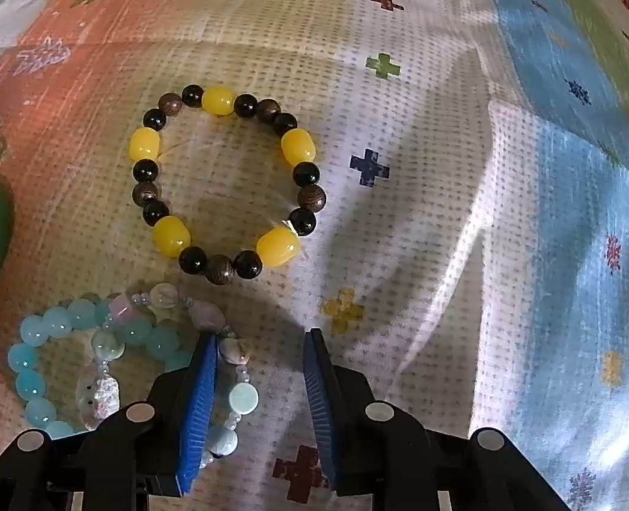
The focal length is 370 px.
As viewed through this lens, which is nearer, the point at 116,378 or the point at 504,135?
the point at 116,378

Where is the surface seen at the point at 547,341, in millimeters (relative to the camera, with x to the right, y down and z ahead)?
(97, 34, 127)

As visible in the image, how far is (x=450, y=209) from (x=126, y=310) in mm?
123

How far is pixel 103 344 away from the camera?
0.350ft

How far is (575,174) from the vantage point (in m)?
0.152

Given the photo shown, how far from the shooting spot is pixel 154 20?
158mm

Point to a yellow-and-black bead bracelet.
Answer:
[218,101]

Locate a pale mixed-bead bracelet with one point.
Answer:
(243, 394)

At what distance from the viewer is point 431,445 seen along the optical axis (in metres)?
0.075

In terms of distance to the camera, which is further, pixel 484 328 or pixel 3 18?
pixel 3 18

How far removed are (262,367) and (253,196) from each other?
60mm

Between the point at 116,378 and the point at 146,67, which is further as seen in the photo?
the point at 146,67

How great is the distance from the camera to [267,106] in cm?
13.6

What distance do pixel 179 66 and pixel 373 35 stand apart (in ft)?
0.322

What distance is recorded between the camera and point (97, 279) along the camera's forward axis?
11.5 cm

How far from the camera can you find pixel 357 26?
0.166 meters

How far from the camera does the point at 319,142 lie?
0.459 feet

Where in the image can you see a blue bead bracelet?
(26, 379)

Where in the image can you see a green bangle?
(3, 223)

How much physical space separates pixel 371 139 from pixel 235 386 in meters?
0.105

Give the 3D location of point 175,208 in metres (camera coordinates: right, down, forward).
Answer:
(-0.050, -0.017, 0.126)
